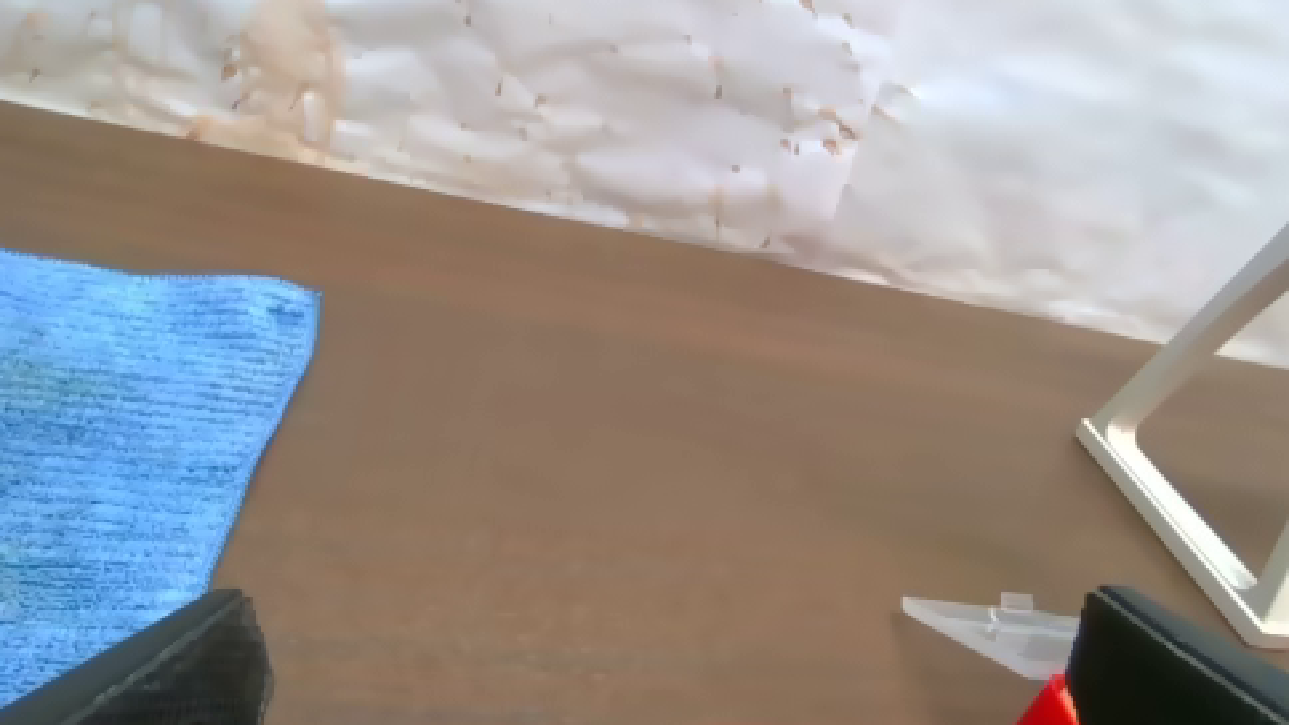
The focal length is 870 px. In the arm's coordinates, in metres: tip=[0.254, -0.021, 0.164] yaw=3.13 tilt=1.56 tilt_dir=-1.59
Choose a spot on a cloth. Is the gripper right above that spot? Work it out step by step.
Cloth: at (54, 393)
Going straight down, the gripper lands: below the picture
Gap right in the picture ≈ -0.204 m
Gap up in the picture ≈ 0.199 m
Picture right, in the arm's axes = (cos(yaw), sin(yaw)) = (cos(3.13), sin(3.13)) = (-1.000, 0.012)
Picture up, in the arm's axes = (-sin(yaw), cos(yaw)) = (-0.012, -1.000)
Move = gap right × picture right + gap up × picture up = -0.204 × (-1.000, 0.012) + 0.199 × (-0.012, -1.000) = (0.202, -0.201) m
Target = tip + move = (0.254, -0.021) + (0.202, -0.201) = (0.456, -0.222) m
Length of the move = √(0.202² + (-0.201)²) = 0.285 m
Lined up (within 0.02 m)? 0.285 ≥ 0.02, so no
